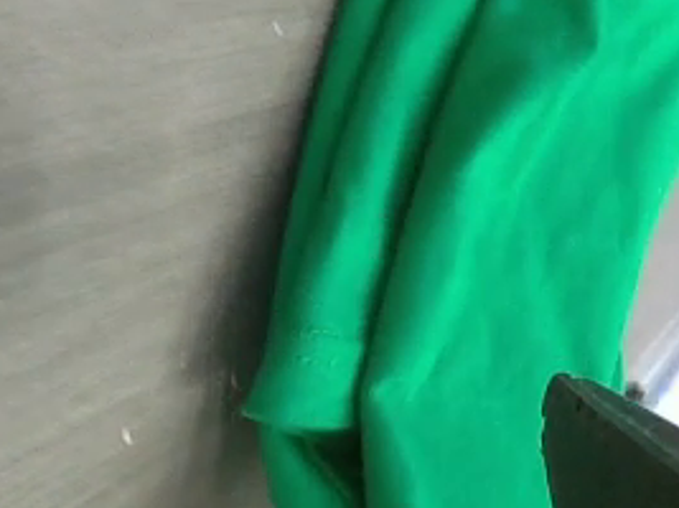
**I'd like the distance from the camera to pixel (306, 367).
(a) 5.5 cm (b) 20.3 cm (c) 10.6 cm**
b

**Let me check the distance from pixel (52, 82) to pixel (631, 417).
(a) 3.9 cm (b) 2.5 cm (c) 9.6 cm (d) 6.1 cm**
c

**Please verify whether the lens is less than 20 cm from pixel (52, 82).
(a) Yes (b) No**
a

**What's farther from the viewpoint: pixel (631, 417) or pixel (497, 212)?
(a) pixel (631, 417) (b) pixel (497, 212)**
b

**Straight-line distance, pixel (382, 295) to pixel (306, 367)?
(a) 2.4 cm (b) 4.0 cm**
a

